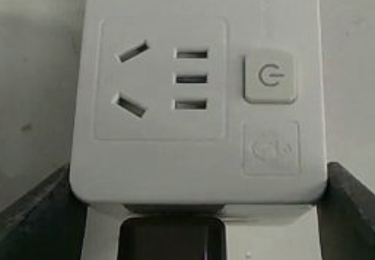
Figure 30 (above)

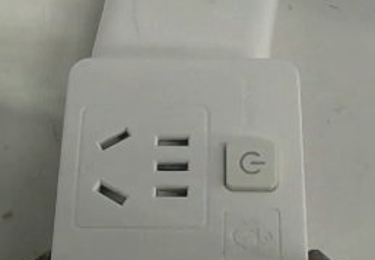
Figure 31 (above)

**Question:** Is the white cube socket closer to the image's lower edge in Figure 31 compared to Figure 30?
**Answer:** yes

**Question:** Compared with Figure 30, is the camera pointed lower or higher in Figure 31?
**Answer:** higher

